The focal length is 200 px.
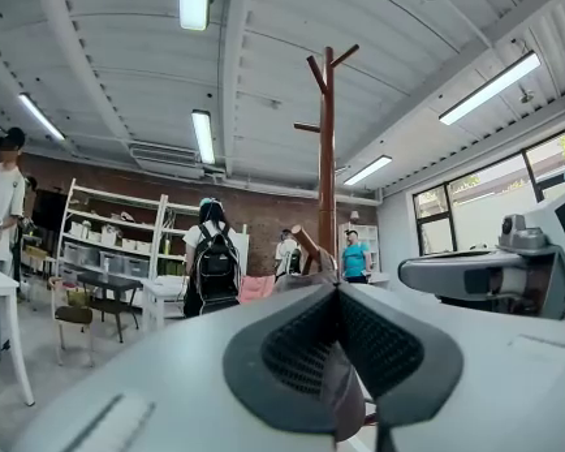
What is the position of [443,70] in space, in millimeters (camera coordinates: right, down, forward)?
(1505, -1490, 1105)

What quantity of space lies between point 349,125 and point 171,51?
7.548ft

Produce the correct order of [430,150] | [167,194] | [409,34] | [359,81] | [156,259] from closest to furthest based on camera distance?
[409,34], [359,81], [430,150], [156,259], [167,194]

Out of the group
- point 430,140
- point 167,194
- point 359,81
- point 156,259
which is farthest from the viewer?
point 167,194

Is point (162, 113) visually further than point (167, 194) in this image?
No

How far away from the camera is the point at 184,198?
392.6cm

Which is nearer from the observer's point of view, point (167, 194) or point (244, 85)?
point (244, 85)

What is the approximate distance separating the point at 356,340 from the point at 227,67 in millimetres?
2095

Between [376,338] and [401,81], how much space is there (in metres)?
2.35

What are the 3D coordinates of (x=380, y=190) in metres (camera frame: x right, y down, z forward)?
(2.499, -0.857, 4.548)

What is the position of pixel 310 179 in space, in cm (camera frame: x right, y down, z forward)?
(58.5, -101.0, 415.2)

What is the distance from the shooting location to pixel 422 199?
11.781ft

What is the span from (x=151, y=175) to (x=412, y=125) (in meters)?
4.80

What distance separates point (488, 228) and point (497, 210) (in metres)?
0.38

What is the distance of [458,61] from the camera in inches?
36.00

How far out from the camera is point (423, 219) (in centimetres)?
356.1

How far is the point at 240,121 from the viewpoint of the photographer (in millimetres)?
2561

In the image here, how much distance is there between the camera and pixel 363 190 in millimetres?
4611

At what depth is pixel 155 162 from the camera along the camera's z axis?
3.42 meters

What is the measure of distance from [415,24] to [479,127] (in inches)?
82.06

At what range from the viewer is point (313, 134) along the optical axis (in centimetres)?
265.6

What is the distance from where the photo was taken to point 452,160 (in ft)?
8.48

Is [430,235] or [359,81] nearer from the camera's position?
[359,81]
